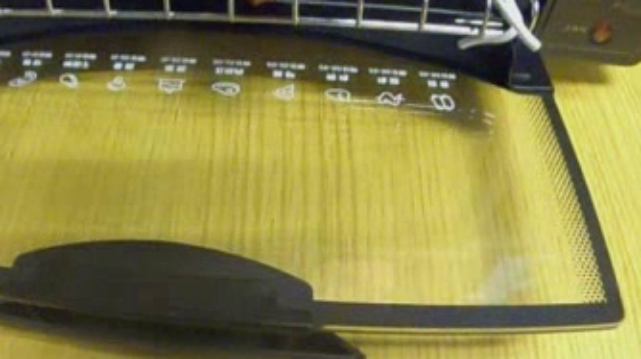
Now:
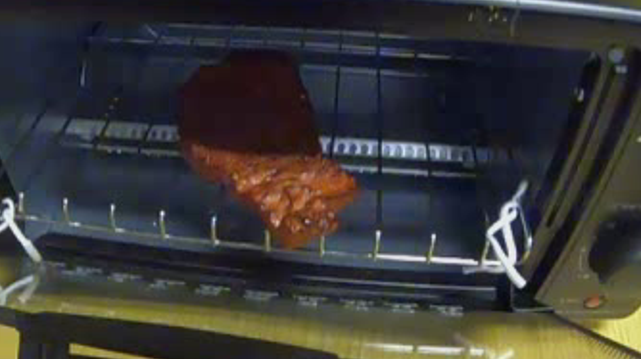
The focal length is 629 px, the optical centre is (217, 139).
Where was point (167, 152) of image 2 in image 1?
out of view
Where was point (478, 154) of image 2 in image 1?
out of view
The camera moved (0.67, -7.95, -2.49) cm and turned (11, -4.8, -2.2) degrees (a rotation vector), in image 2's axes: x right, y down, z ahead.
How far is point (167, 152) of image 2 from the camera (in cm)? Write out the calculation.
In image 1: out of view, so can't triangulate
Depth by eye ≈ 33.9 cm
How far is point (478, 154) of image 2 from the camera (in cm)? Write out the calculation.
In image 1: out of view, so can't triangulate
Depth by eye ≈ 30.0 cm
